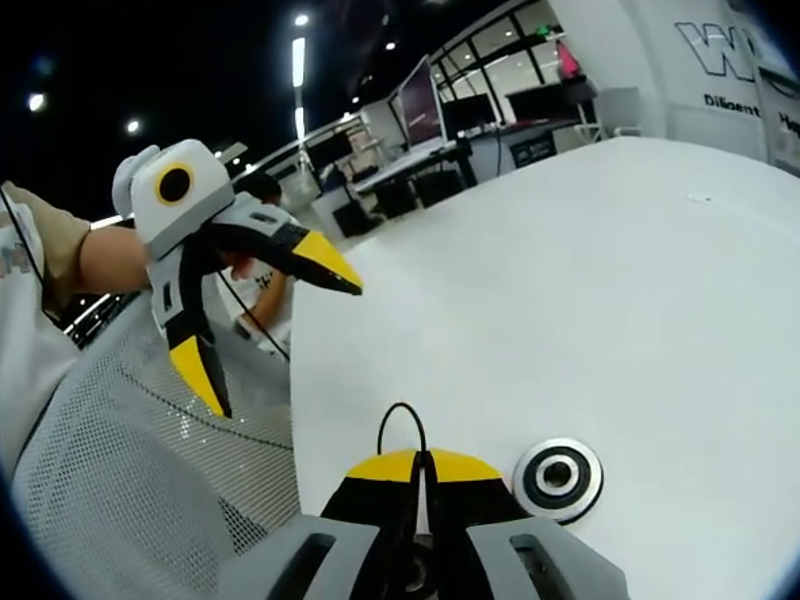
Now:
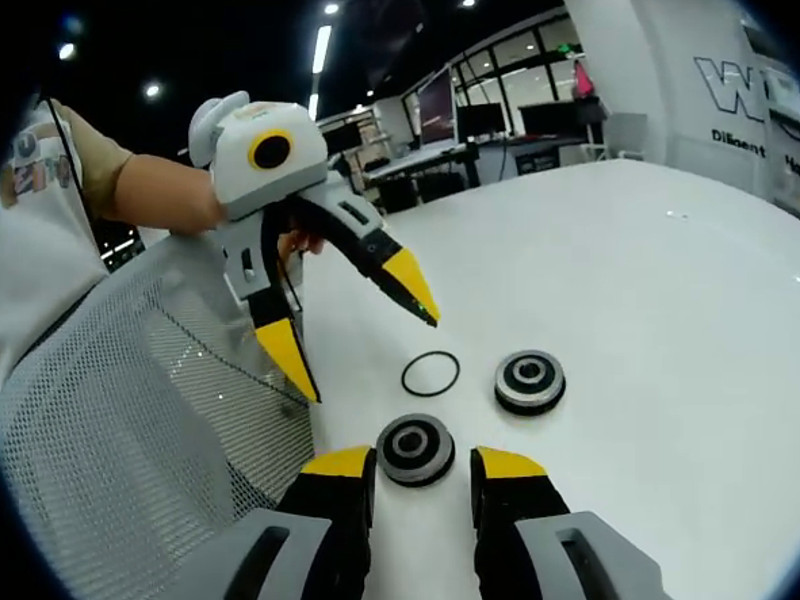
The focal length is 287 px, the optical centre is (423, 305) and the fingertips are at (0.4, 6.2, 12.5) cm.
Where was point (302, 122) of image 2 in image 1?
[196, 153]
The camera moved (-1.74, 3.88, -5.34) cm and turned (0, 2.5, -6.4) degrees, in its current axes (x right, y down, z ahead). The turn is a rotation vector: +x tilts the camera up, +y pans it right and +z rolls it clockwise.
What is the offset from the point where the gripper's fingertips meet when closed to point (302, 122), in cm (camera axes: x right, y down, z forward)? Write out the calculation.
Same point in image 1: (196, 153)
Lens distortion: too large to triangulate
Estimated depth ≈ 13.4 cm
Right of the camera ≈ -7.2 cm
Down from the camera ≈ -10.9 cm
Offset = (right, down, depth) - fingertips = (-7.2, -10.9, 13.4) - (0.4, 6.2, 12.5) = (-7.6, -17.1, 0.9) cm
Between the fingers? no
